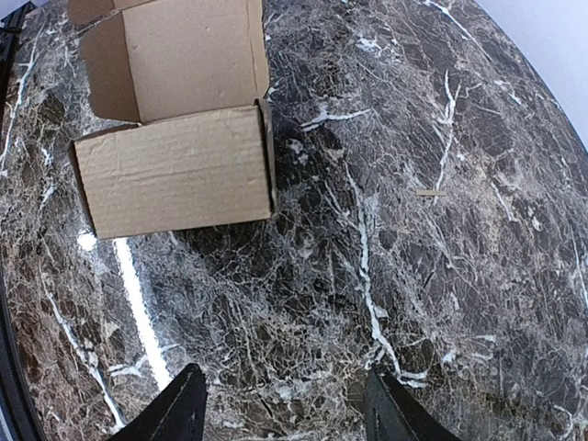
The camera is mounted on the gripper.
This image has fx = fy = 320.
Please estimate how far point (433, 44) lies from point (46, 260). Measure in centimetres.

48.2

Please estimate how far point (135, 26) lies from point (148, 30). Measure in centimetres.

1.2

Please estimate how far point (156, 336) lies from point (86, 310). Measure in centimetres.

7.2

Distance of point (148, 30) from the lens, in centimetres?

19.5

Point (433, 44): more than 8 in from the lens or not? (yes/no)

Yes.

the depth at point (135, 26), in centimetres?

19.2

